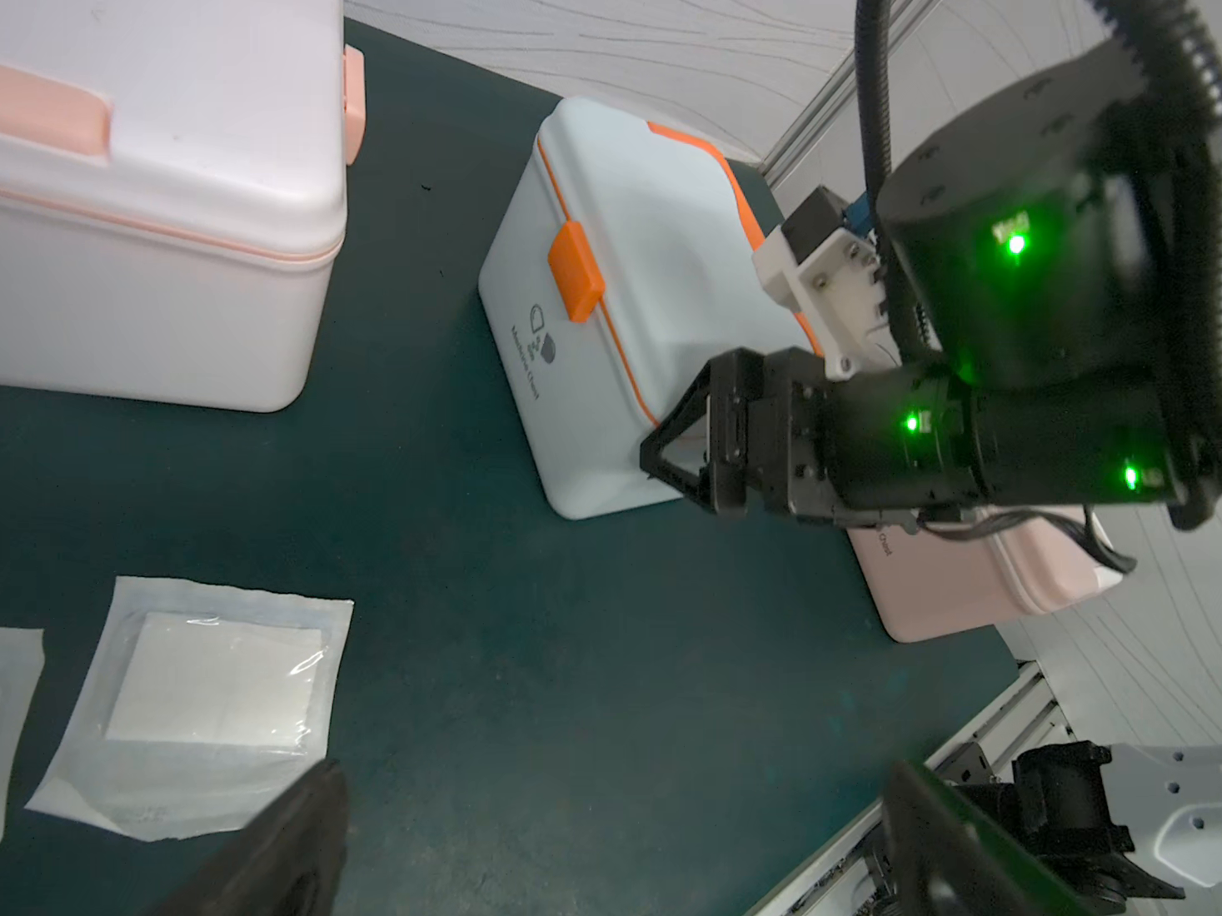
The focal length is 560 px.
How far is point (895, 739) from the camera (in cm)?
47.1
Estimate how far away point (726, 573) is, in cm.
44.9
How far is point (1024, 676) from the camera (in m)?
0.616
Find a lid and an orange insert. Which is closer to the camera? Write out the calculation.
Lid: at (159, 116), depth ≈ 18.1 cm
Orange insert: at (570, 258), depth ≈ 31.2 cm
Compare the depths: 18.1 < 31.2
Answer: lid
